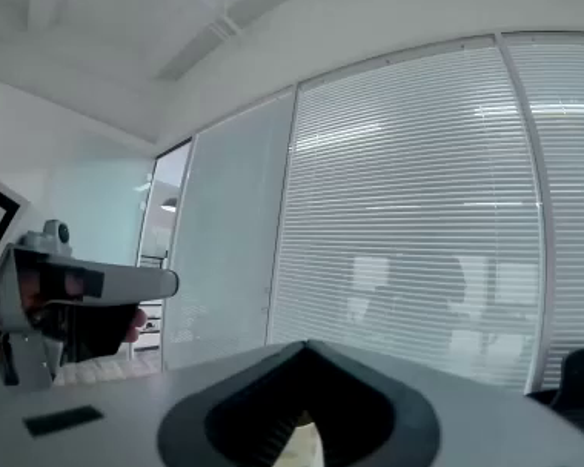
Input: In this picture, how far from the camera is point (237, 94)? [centimeters] Number only.
Output: 155
Input: I'm checking: point (182, 257) further than 80 cm from the camera? True or false?
Output: true
Input: Which would the camera see as farther away: point (220, 214) or point (469, 226)?
Output: point (220, 214)
Input: How far does the camera sit from point (240, 49)? [centimeters] Number only.
Output: 170
